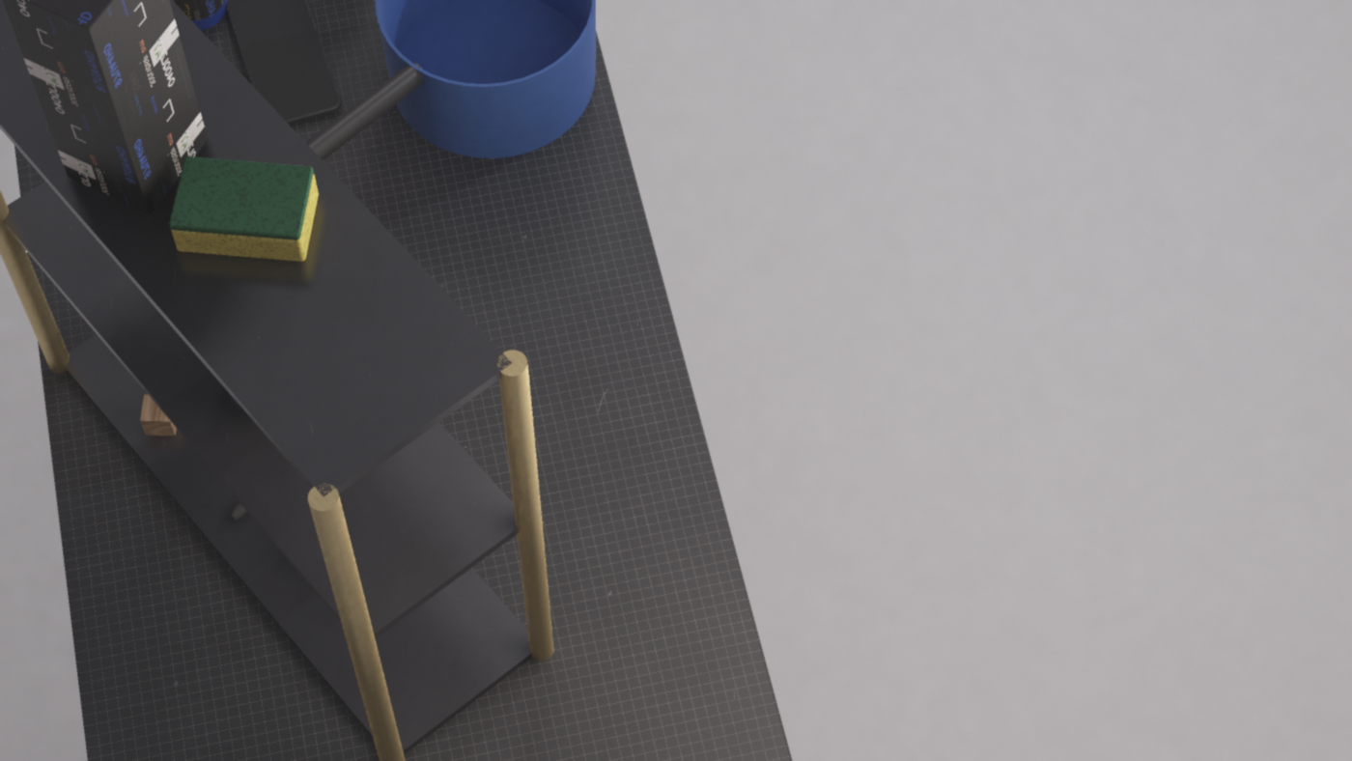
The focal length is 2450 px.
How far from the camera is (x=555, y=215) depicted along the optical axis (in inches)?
88.33

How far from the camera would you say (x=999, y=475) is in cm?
304.3

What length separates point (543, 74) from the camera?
86.00 inches

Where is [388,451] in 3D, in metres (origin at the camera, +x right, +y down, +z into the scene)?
(-0.186, 0.046, 1.585)

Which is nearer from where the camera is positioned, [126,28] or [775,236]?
[126,28]

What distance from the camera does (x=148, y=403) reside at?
6.905ft

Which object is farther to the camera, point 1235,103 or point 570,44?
point 1235,103

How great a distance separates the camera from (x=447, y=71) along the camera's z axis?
231.8cm

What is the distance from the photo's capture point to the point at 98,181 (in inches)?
65.64

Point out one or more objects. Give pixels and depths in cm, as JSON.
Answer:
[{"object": "sponge", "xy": [244, 209], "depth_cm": 163.7}]

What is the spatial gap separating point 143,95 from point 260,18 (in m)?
0.77

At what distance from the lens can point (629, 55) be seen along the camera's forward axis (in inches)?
132.25

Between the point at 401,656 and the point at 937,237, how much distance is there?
139.0 centimetres

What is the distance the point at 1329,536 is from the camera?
3.00 m

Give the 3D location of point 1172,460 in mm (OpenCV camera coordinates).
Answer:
(620, 99, 3055)

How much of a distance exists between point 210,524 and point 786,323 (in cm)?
121.6

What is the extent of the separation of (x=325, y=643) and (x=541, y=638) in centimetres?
18.4

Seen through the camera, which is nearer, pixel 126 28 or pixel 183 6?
pixel 126 28
